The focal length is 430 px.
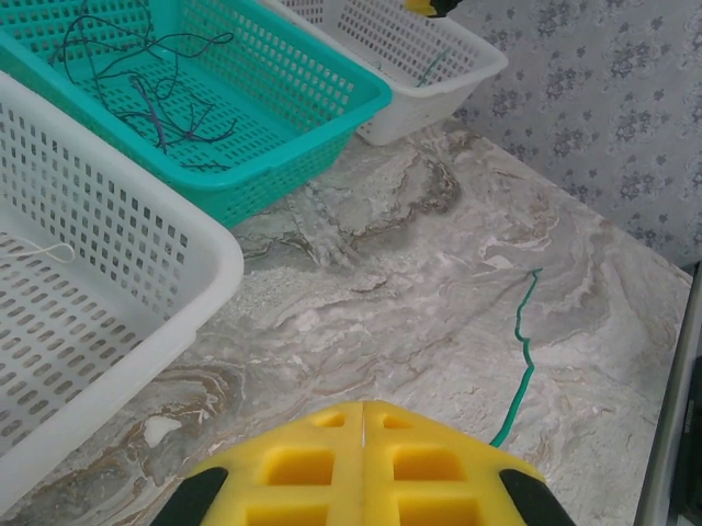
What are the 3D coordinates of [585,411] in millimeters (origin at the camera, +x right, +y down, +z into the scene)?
(201, 130, 375)

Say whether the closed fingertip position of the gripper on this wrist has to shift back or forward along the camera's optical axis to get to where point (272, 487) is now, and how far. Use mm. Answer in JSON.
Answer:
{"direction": "back", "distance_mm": 34}

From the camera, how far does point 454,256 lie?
459 millimetres

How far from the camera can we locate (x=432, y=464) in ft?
0.237

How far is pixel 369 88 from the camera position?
0.440 metres

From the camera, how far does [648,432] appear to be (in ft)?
1.248

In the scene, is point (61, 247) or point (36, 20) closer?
point (61, 247)

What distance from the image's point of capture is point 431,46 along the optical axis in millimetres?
650

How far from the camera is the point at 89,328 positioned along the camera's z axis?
29.6 cm

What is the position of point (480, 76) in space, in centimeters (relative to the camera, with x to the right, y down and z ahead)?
(15.5, -23.3, 53.1)

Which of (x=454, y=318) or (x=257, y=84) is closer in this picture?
(x=454, y=318)

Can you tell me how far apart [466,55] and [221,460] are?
2.216ft

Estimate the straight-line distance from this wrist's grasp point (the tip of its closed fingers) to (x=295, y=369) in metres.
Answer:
0.242

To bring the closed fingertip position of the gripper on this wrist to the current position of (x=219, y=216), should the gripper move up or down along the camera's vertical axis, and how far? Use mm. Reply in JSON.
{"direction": "up", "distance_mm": 73}

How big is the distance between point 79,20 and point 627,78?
0.670 metres

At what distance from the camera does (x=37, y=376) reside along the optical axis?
26.8 centimetres

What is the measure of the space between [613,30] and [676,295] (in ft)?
1.150

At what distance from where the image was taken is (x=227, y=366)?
0.313m

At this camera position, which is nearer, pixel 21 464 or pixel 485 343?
pixel 21 464

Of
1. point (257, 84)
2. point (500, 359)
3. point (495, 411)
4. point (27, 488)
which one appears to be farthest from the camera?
point (257, 84)

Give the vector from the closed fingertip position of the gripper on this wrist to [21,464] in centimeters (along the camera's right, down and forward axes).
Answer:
(-12.4, 3.9, 6.3)

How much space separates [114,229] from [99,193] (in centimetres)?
2.5

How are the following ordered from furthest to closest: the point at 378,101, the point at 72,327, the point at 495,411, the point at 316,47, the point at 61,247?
1. the point at 316,47
2. the point at 378,101
3. the point at 495,411
4. the point at 61,247
5. the point at 72,327

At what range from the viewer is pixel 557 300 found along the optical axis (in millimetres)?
459

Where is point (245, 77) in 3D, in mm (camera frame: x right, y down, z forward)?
(-134, -225, 515)

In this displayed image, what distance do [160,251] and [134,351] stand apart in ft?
0.314

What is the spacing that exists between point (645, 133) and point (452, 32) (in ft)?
1.001
